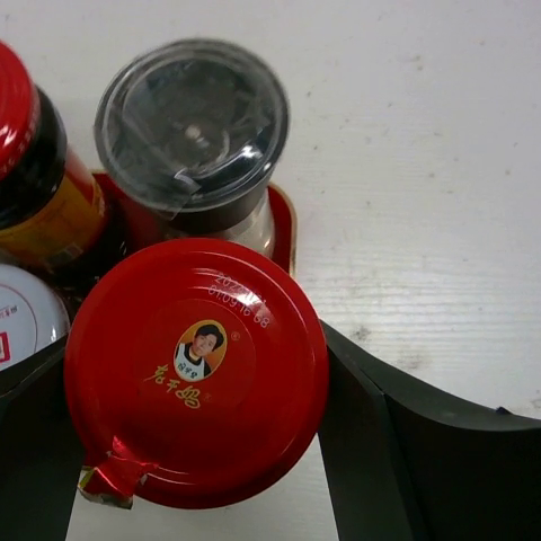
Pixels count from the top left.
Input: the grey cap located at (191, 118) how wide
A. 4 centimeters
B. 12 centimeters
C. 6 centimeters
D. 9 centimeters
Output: C
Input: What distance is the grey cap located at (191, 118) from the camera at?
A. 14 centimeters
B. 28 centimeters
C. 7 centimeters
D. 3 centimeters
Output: A
